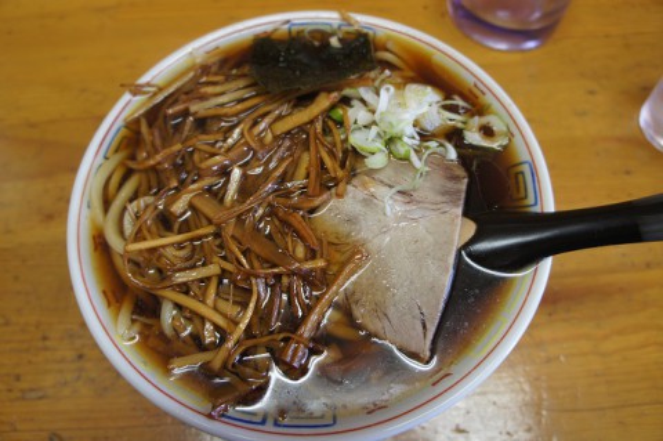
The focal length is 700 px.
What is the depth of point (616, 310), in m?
0.343
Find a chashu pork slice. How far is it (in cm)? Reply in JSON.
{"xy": [401, 249], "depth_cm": 30.5}
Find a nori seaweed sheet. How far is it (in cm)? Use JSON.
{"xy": [308, 61], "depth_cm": 34.8}
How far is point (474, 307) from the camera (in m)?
0.303
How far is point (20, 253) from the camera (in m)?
0.365
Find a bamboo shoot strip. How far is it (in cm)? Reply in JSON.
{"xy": [321, 310], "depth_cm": 29.7}
